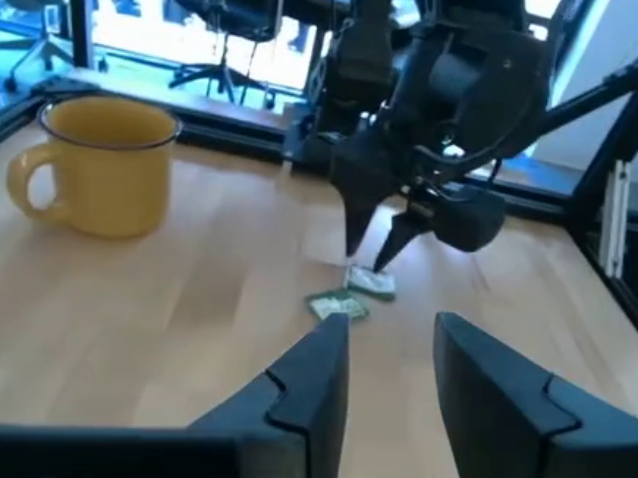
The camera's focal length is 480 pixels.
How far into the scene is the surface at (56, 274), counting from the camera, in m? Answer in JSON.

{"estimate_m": 0.384}

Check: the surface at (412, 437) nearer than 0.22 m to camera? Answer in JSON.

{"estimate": false}

